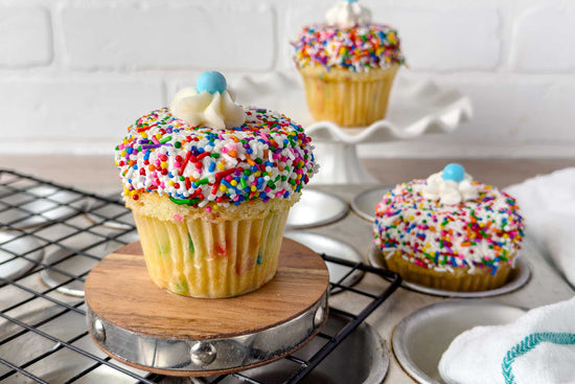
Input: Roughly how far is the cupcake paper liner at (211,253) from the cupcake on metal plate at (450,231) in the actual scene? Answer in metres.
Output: 0.126
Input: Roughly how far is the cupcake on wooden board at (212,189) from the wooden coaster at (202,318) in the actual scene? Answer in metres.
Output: 0.057
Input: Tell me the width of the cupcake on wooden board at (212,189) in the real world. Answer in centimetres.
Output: 7.4
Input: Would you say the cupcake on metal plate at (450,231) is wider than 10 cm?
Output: no
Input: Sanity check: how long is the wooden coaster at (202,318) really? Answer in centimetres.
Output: 10.0
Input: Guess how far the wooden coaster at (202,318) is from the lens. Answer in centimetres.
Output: 41.4
